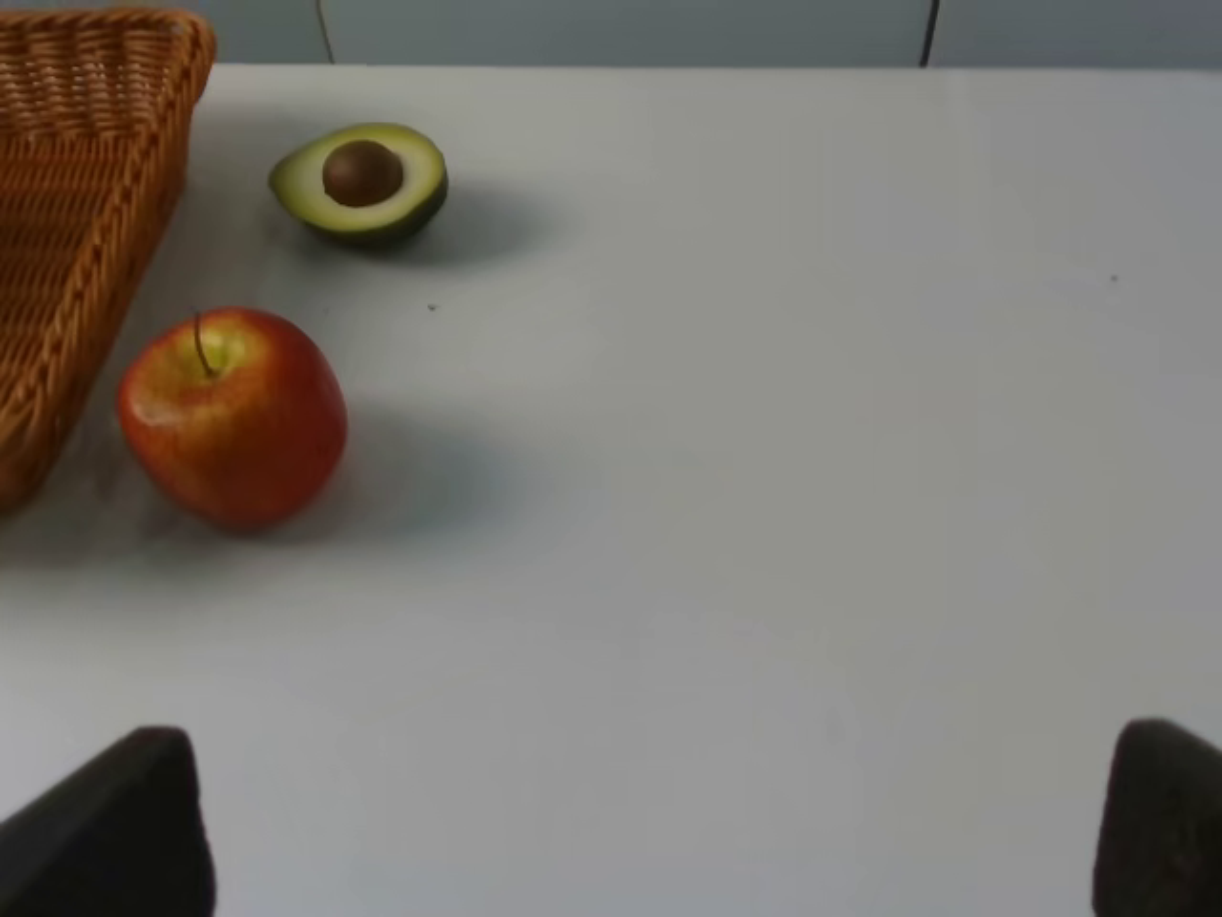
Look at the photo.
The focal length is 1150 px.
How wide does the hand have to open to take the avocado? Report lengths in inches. 3.2
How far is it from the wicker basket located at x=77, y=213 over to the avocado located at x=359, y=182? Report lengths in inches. 5.8
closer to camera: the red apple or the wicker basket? red apple
